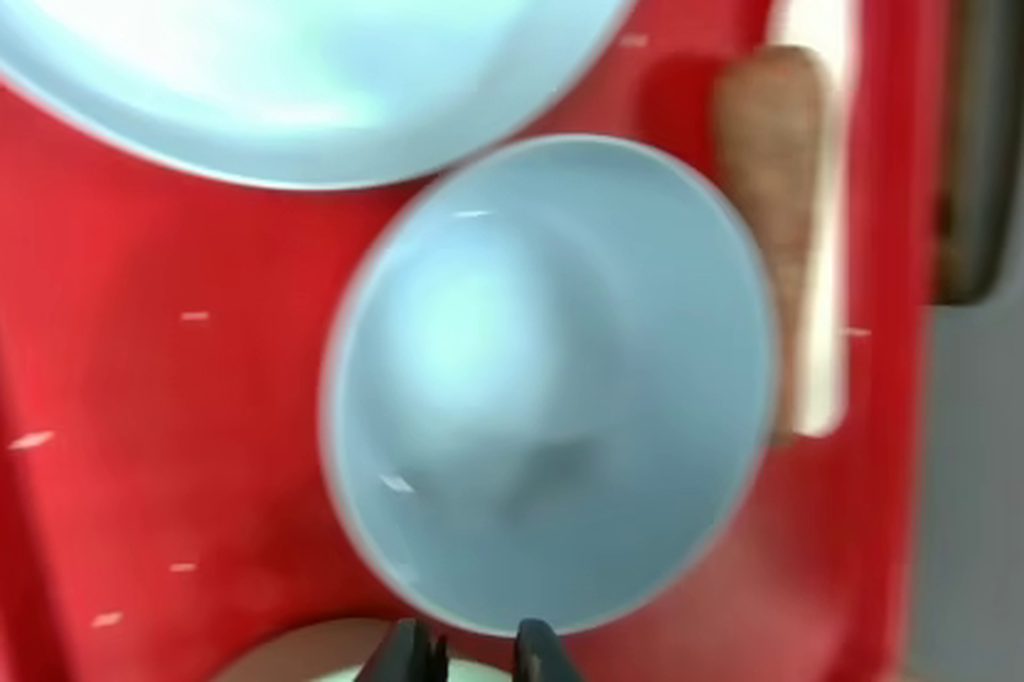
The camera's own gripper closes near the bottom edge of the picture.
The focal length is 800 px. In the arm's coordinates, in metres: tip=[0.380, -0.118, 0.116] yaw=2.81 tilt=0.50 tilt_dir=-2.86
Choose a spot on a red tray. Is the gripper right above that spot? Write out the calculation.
Red tray: at (109, 289)
Going straight down, the gripper lands at: (279, 429)
Offset right in the image ≈ -0.038 m
Offset up in the image ≈ 0.038 m
Image right, in the arm's axes = (cos(yaw), sin(yaw)) = (cos(2.81), sin(2.81)) = (-0.946, 0.326)
Image up, in the arm's axes = (-sin(yaw), cos(yaw)) = (-0.326, -0.946)
Move = offset right · image right + offset up · image up = -0.038 · (-0.946, 0.326) + 0.038 · (-0.326, -0.946) = (0.024, -0.048) m
New position = tip + move = (0.380, -0.118) + (0.024, -0.048) = (0.404, -0.166) m
Length of the move = √(0.024² + (-0.048)²) = 0.054 m
Lined up (within 0.02 m)? 0.054 ≥ 0.02, so no
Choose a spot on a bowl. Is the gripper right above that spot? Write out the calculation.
Bowl: at (552, 363)
Going straight down, the gripper lands at: (279, 429)
Offset right in the image ≈ 0.077 m
Offset up in the image ≈ 0.015 m
Image right, in the arm's axes = (cos(yaw), sin(yaw)) = (cos(2.81), sin(2.81)) = (-0.946, 0.326)
Image up, in the arm's axes = (-sin(yaw), cos(yaw)) = (-0.326, -0.946)
Move = offset right · image right + offset up · image up = 0.077 · (-0.946, 0.326) + 0.015 · (-0.326, -0.946) = (-0.078, 0.011) m
New position = tip + move = (0.380, -0.118) + (-0.078, 0.011) = (0.302, -0.107) m
Length of the move = √((-0.078)² + 0.011²) = 0.079 m
Lined up (within 0.02 m)? 0.079 ≥ 0.02, so no
